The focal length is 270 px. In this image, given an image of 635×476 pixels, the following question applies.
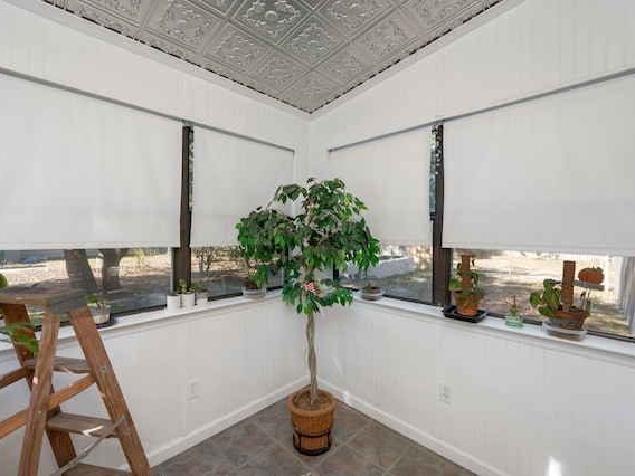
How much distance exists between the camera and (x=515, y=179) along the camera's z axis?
163 centimetres

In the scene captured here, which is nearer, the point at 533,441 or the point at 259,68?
the point at 533,441

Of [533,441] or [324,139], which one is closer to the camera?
[533,441]

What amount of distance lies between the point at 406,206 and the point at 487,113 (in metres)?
0.77

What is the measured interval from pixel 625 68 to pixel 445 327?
1.63 meters

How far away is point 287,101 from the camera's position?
8.32 ft

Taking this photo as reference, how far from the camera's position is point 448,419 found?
1.82 metres

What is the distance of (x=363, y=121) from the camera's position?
235 cm

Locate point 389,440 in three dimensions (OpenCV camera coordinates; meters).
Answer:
(0.52, 1.48, 1.98)

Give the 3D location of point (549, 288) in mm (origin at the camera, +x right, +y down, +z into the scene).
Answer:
(1302, 285, 1546)

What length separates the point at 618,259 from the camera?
1440mm

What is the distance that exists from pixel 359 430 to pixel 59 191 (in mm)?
2578

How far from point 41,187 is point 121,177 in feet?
1.25

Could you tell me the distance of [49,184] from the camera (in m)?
1.46

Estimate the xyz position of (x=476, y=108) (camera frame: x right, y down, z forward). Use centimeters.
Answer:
(101, -82, 174)

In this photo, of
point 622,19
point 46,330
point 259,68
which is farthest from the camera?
point 259,68

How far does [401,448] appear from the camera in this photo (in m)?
1.91

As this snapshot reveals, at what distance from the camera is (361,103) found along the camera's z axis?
2.37m

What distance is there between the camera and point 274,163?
2.56 m

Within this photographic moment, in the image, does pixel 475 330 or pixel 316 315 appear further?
pixel 316 315

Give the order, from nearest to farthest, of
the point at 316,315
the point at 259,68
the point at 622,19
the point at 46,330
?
the point at 46,330, the point at 622,19, the point at 259,68, the point at 316,315

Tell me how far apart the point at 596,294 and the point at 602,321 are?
143 mm

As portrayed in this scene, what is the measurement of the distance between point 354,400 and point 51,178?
2668 mm
